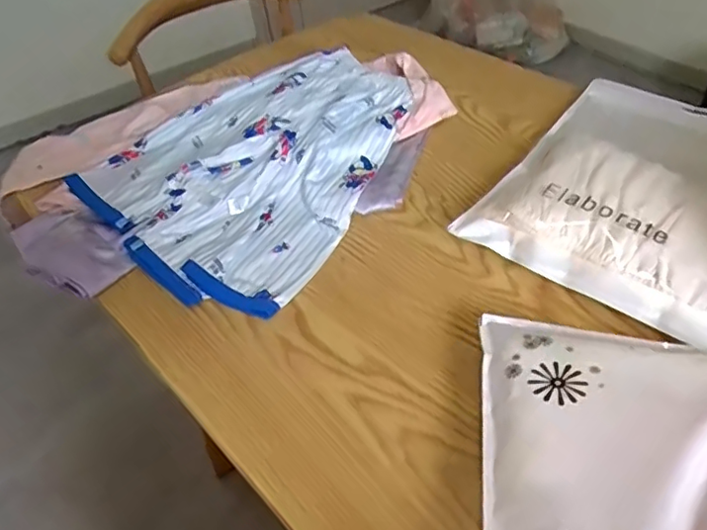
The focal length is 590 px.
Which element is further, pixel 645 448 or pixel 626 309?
pixel 626 309

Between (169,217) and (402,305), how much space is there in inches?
10.47

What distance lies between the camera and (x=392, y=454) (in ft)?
1.360

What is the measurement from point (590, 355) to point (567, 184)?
0.600 feet

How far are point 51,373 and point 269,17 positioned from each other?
103.3 centimetres

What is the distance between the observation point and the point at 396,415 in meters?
0.436

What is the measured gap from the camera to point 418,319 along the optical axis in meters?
0.498

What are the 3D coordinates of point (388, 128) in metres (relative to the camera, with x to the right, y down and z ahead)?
(0.039, -0.155, 0.669)

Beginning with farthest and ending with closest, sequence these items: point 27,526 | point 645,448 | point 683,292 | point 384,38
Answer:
point 27,526 > point 384,38 > point 683,292 > point 645,448

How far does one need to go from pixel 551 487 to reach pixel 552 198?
0.870ft

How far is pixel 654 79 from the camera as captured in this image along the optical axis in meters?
2.383

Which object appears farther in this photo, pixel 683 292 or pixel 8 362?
pixel 8 362

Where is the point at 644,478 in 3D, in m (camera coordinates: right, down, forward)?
(0.158, 0.116, 0.317)

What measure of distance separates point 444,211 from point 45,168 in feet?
1.603

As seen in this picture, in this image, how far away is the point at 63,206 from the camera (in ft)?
2.146

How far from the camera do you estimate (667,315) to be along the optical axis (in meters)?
0.434

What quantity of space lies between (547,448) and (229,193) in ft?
1.369

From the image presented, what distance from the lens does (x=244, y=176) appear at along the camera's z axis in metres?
0.640

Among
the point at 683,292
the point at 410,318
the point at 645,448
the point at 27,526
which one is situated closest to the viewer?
the point at 645,448

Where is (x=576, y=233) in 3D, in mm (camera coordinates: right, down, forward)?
(185, -26, 485)

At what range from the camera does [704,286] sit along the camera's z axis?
440 millimetres

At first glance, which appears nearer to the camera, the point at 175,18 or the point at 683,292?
the point at 683,292

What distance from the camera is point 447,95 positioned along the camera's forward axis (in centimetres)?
72.1
